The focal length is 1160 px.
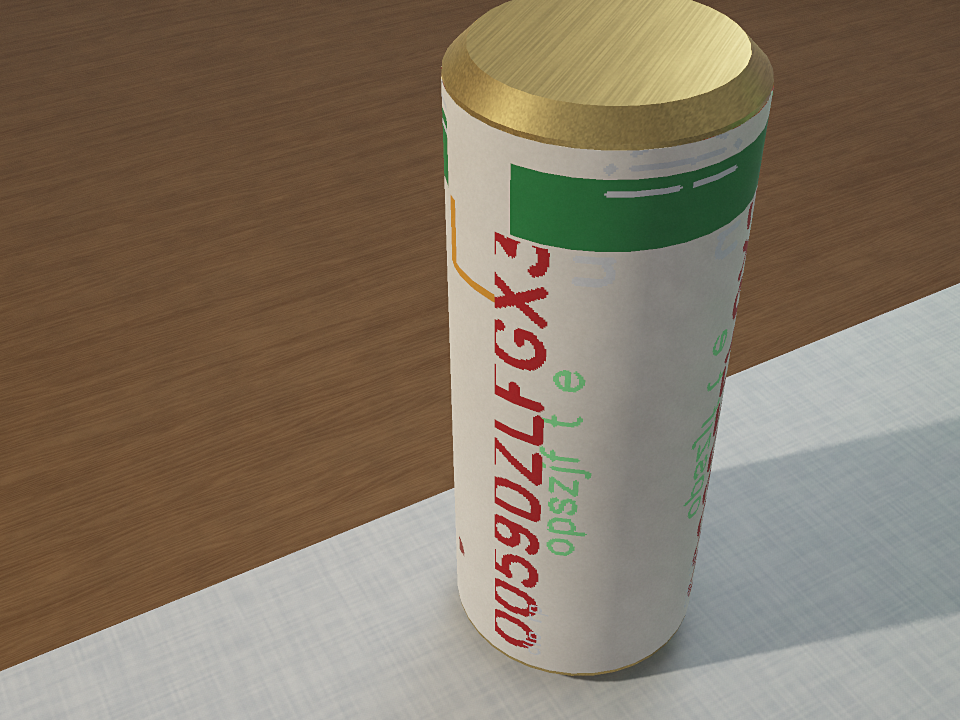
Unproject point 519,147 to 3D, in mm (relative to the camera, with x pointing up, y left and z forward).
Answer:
(31, -6, 170)

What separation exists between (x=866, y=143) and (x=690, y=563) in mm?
2220

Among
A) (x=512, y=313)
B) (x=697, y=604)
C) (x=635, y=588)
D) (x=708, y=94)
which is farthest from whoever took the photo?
(x=697, y=604)

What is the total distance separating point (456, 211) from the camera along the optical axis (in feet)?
0.627

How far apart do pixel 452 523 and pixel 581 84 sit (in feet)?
0.462

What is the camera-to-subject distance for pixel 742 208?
0.185m

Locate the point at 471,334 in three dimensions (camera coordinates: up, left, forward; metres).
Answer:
(0.004, 0.001, 0.202)

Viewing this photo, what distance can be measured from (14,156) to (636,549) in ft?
7.564

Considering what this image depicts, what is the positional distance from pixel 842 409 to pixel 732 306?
13.0 cm

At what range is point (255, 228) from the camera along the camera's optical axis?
2067 mm

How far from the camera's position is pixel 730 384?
324 millimetres

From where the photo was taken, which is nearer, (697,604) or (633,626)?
(633,626)

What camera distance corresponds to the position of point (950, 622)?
0.260 m

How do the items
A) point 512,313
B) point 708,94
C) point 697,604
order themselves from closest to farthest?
point 708,94 → point 512,313 → point 697,604

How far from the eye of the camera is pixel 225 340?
1815 millimetres

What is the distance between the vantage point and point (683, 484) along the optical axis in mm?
218

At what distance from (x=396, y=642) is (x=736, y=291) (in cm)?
11.3

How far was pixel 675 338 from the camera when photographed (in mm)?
191

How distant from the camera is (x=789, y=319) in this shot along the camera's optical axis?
72.62 inches

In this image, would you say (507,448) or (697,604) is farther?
(697,604)

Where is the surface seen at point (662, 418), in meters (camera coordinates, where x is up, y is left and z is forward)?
(-0.010, -0.032, 0.202)

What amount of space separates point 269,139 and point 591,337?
7.297ft
